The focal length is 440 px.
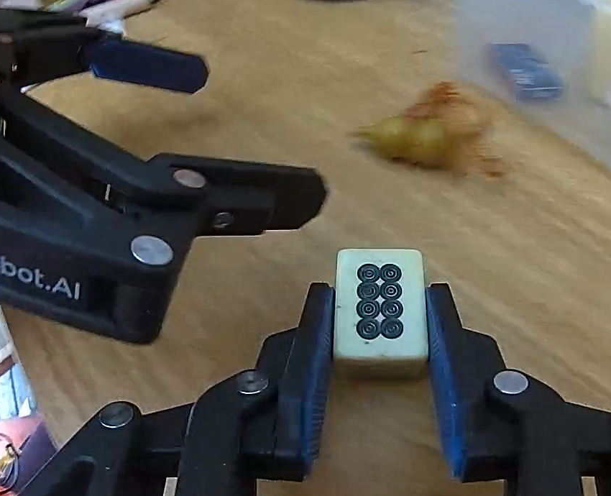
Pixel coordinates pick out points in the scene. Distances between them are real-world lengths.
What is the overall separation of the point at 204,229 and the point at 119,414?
0.145 feet

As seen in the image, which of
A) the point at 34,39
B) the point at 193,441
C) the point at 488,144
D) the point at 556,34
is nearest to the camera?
the point at 193,441

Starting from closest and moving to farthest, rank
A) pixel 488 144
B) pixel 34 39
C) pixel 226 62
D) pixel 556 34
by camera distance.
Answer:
pixel 34 39 < pixel 556 34 < pixel 488 144 < pixel 226 62

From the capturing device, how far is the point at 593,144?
0.163 m

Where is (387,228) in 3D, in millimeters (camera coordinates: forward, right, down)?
(160, 30, -7)

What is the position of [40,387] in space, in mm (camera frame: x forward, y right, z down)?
(133, -96, 52)

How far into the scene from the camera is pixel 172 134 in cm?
20.0

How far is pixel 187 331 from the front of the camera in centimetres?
14.3

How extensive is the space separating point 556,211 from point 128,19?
309 mm

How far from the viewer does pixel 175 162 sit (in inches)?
3.69

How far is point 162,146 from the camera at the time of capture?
196 mm

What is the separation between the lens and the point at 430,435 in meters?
0.117

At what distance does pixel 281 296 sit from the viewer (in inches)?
5.82

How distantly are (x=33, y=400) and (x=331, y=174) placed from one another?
0.480 ft

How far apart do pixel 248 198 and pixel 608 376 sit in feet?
0.410

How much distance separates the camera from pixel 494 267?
0.479 ft

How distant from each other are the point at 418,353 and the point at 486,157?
10.7cm

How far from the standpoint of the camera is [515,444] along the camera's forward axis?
65 mm

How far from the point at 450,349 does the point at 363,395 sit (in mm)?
45

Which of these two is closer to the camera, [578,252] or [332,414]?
[332,414]

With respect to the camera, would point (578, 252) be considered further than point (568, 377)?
Yes

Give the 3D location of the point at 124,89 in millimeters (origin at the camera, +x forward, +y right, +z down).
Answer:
(227, -106, -86)

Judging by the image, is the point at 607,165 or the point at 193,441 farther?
the point at 607,165
